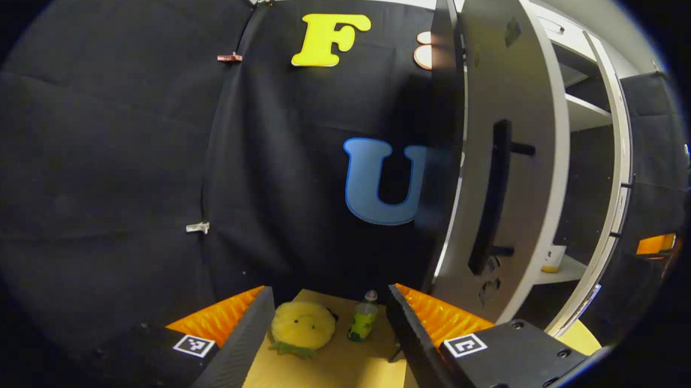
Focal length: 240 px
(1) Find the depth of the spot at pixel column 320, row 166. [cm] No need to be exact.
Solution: 80 centimeters
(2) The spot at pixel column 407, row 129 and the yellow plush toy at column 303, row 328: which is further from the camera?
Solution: the spot at pixel column 407, row 129
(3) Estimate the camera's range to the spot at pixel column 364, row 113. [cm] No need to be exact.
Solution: 76 centimeters
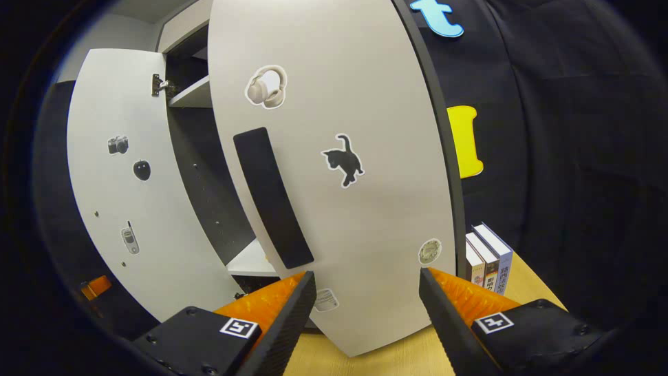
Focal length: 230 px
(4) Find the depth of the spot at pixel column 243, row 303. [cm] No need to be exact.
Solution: 10 centimeters
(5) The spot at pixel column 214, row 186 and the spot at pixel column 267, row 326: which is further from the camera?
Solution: the spot at pixel column 214, row 186
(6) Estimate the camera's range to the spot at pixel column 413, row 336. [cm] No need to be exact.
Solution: 43 centimeters
